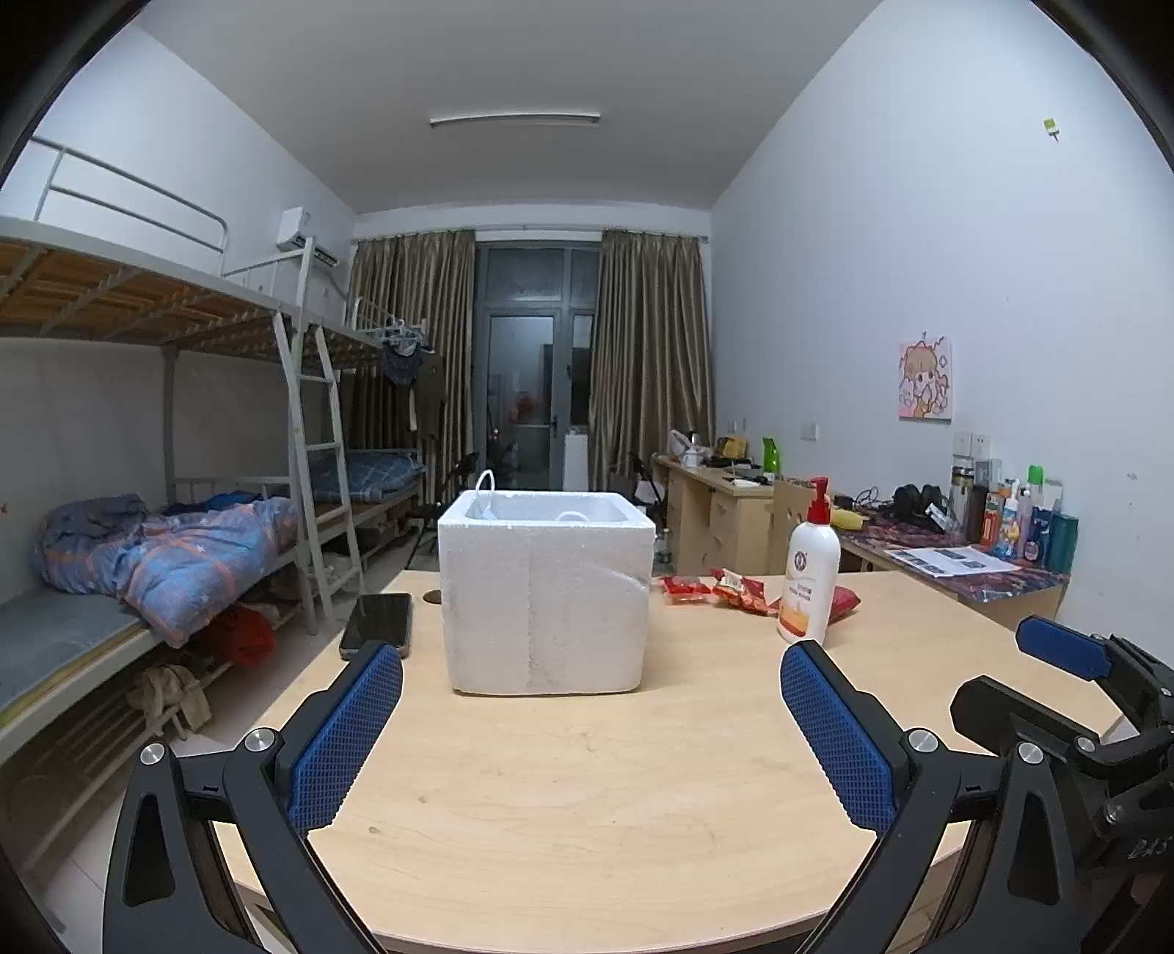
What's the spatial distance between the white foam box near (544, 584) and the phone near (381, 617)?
261 mm

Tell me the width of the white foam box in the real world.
172 mm

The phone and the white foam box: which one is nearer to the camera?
The white foam box

